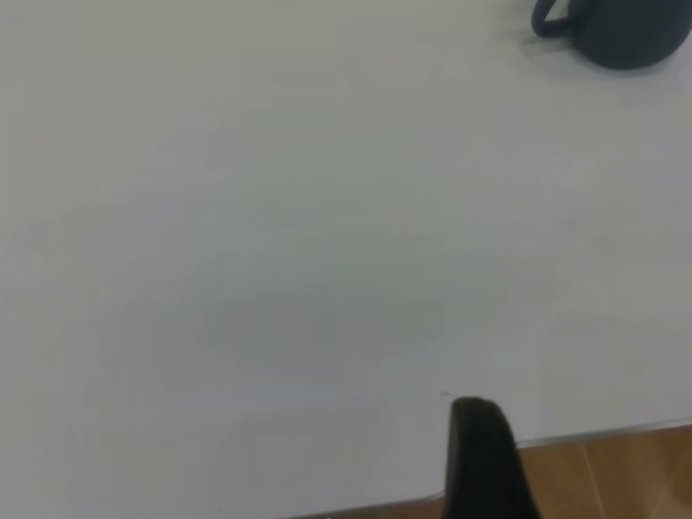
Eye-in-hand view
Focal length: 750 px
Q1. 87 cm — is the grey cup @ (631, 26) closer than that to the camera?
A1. Yep.

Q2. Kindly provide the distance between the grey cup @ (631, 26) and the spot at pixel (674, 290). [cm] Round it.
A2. 19

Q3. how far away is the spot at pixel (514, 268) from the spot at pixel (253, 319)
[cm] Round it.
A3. 18

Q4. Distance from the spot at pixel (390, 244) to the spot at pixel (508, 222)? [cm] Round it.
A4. 8

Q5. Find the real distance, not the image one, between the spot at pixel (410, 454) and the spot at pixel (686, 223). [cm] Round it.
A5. 25

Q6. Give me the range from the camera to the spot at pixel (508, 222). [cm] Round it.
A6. 52

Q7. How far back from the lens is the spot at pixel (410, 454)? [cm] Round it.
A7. 45

